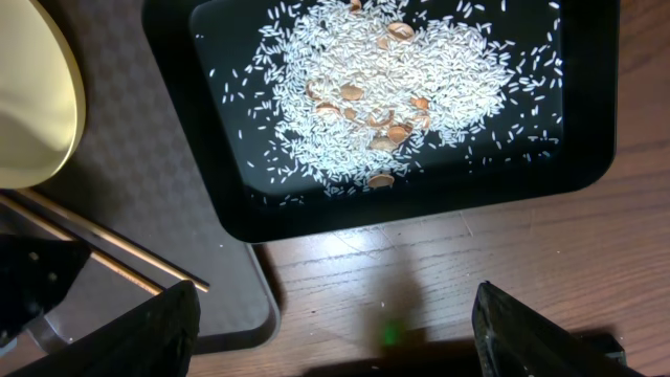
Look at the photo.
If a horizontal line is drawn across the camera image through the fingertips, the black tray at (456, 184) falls above it.
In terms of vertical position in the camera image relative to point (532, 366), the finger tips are further up.
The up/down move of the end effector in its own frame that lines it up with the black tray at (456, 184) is 3.6 cm down.
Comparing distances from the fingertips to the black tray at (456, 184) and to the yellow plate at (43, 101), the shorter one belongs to the black tray.
